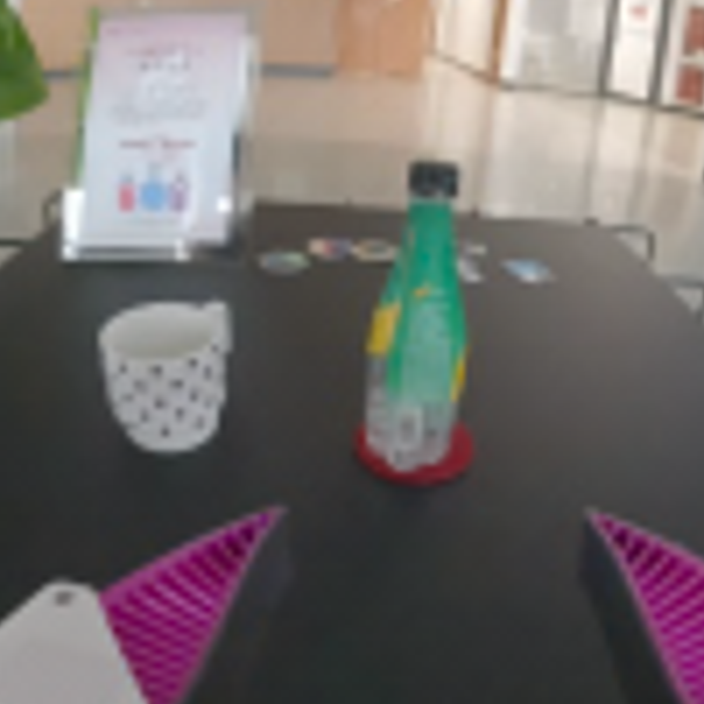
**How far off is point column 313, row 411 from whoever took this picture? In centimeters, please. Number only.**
50.1

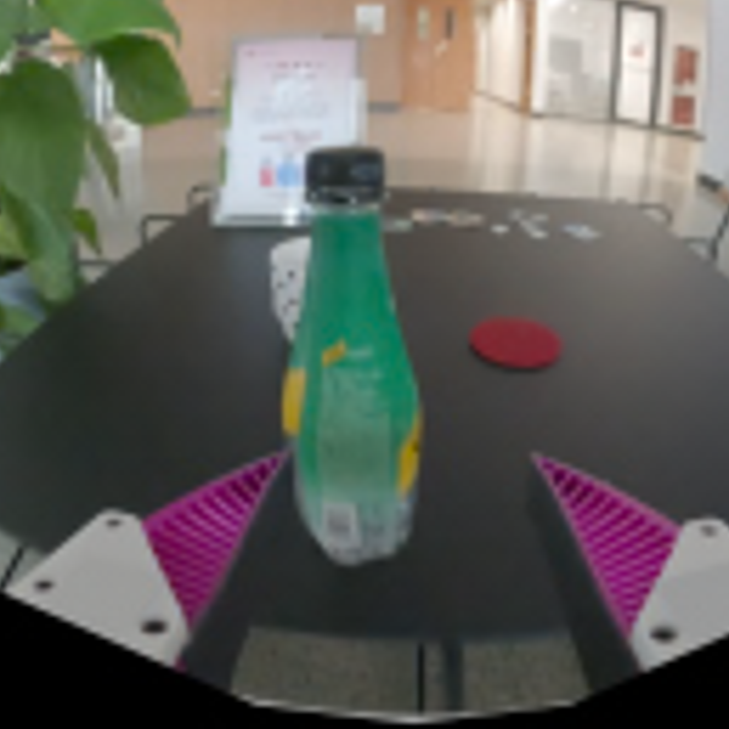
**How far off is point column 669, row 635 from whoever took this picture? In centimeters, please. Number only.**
6.4

